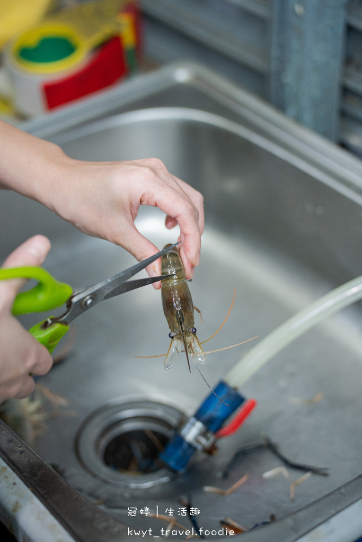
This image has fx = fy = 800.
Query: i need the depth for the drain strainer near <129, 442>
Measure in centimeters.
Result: 87.1 centimeters.
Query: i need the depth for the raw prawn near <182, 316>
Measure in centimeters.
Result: 70.6 centimeters.
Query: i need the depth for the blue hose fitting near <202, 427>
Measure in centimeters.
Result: 77.6 centimeters.
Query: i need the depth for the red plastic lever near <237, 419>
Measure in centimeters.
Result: 77.8 centimeters.
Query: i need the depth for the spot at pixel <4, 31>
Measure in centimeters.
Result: 115.6 centimeters.
